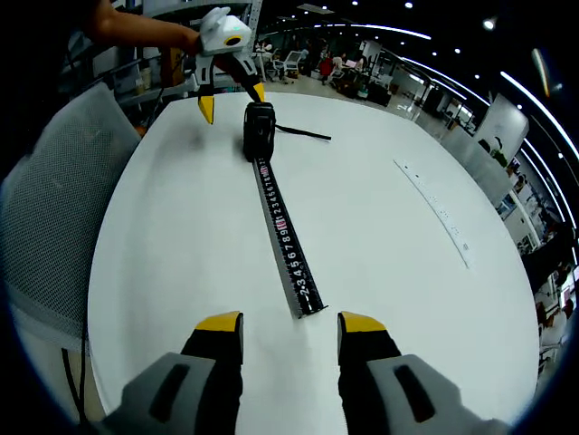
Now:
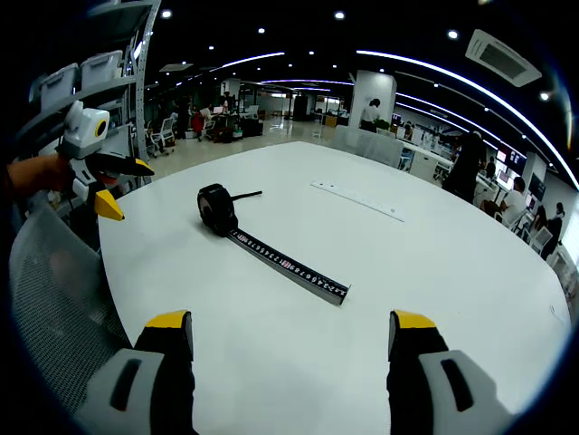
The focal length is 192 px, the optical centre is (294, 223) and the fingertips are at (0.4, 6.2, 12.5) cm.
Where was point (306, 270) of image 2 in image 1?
[295, 245]
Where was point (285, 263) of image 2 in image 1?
[281, 222]
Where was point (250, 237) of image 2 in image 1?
[271, 174]
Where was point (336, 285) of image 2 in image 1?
[312, 291]
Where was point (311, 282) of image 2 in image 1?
[288, 266]
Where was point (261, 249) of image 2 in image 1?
[271, 192]
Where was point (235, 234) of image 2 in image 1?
[261, 163]
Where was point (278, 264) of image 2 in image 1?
[273, 218]
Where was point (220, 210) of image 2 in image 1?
[254, 129]
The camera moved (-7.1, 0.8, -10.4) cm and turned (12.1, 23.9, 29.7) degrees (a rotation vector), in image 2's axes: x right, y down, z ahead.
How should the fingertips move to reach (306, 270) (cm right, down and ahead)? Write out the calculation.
Match in image 1: (295, 245)
Lens distortion: small
Corrected for the turn = (295, 245) rotated by (-12.1, -23.9, -29.7) degrees = (236, 308)
Parallax in x = 236 - 306 = -70 px
Pixels from centre = 236 - 294 = -58 px
Depth = (focal length * move right - pixels from centre * move ahead) / parallax = (192 * (-7.1) - (-58) * (-10.4)) / (-70) = (-1363.2 - 603.2) / (-70) = -1966.4 / (-70) = 28.1 cm
Right of the camera ≈ 1.8 cm
Down from the camera ≈ 7.0 cm
From the fingertips = (right, down, depth) - fingertips = (1.8, 7.0, 28.1) - (0.4, 6.2, 12.5) = (1.4, 0.8, 15.6) cm
Between the fingers? no
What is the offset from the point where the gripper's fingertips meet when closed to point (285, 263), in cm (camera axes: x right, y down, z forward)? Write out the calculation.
Match in image 1: (281, 222)
Lens distortion: small
Corrected for the turn = (281, 222) rotated by (-12.1, -23.9, -29.7) degrees = (208, 295)
Parallax in x = 208 - 285 = -77 px
Pixels from centre = 208 - 294 = -86 px
Depth = (focal length * move right - pixels from centre * move ahead) / parallax = (192 * (-7.1) - (-86) * (-10.4)) / (-77) = (-1363.2 - 894.4) / (-77) = -2257.6 / (-77) = 29.3 cm
Right of the camera = (x - centre x) * depth / focal length = (285 - 294) * 29.3 / 192 = -1.4 cm
Down from the camera = (y - centre y) * depth / focal length = (263 - 223) * 29.3 / 192 = 6.1 cm
From the fingertips = (right, down, depth) - fingertips = (-1.4, 6.1, 29.3) - (0.4, 6.2, 12.5) = (-1.8, -0.1, 16.8) cm
Between the fingers? no
